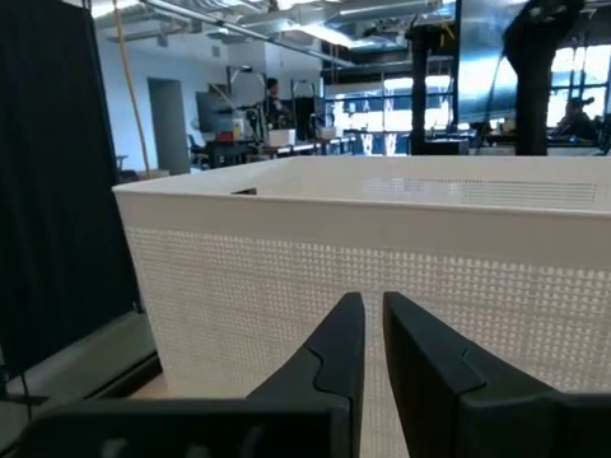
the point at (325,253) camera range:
0.23 metres.
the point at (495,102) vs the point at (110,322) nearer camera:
The point at (495,102).
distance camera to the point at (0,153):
1.74 metres.
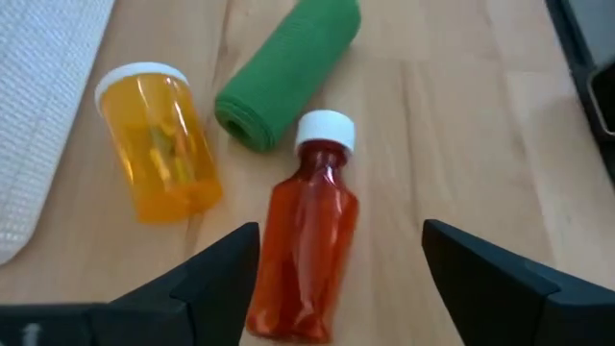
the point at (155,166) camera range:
0.13 metres.
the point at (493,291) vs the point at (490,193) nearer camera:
The point at (493,291).
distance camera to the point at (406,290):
0.14 metres.
